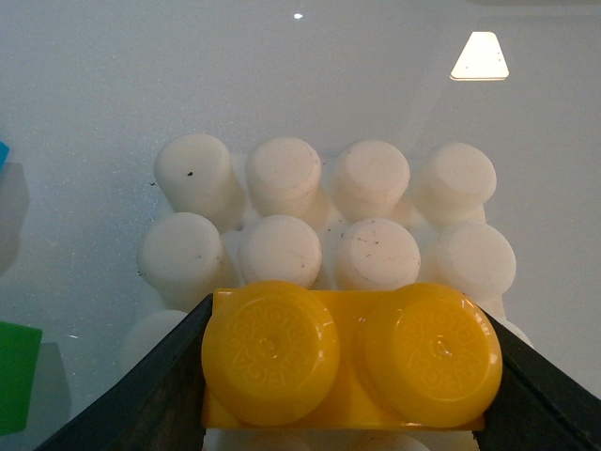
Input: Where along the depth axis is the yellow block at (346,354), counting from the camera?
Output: 7.9 cm
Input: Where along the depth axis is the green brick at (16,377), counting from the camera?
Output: 10.8 cm
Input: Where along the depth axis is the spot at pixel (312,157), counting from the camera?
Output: 12.7 cm
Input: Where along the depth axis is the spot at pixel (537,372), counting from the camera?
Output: 7.2 cm
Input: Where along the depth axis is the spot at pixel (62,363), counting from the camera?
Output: 12.5 cm
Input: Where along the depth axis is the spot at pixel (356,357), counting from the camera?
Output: 7.8 cm
